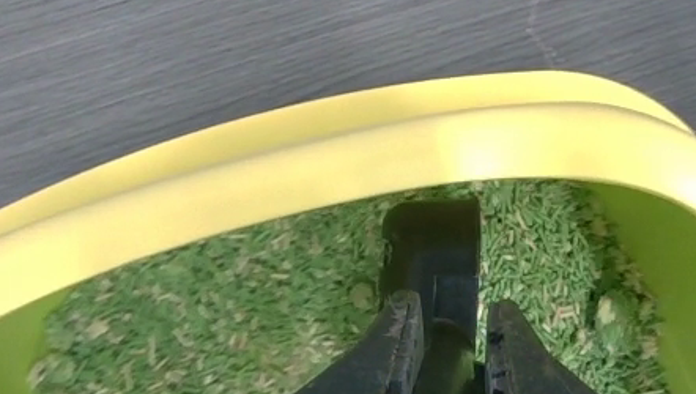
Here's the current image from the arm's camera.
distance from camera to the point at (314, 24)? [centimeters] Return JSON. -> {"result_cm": 30.4}
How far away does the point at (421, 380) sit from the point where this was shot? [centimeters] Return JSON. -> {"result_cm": 10.4}
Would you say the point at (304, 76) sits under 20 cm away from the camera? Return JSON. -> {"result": false}
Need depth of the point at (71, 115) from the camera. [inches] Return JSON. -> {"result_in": 12.0}
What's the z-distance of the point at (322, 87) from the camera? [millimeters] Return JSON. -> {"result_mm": 302}
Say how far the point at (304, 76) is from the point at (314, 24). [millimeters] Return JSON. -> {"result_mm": 23}
